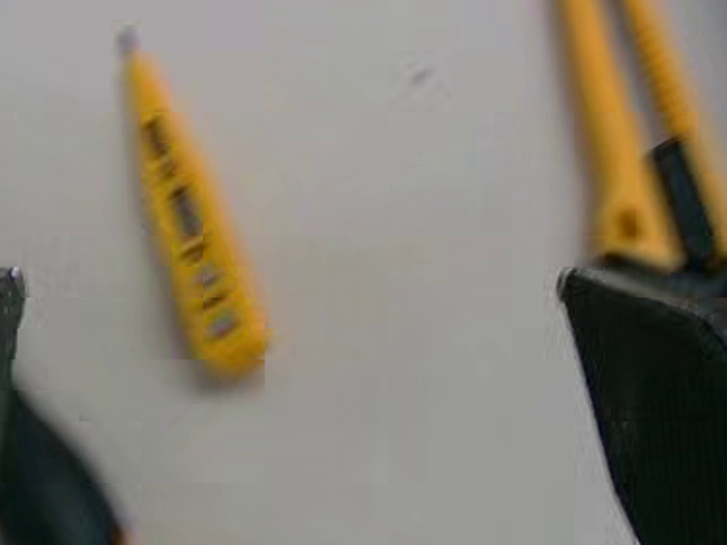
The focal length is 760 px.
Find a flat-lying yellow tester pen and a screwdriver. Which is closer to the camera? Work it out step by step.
Flat-lying yellow tester pen: at (215, 298), depth ≈ 17.5 cm
Screwdriver: at (60, 526), depth ≈ 15.0 cm
Depths: 15.0 < 17.5
Closer: screwdriver
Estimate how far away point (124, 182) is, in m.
0.202
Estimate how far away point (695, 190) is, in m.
0.190
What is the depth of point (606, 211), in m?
0.190
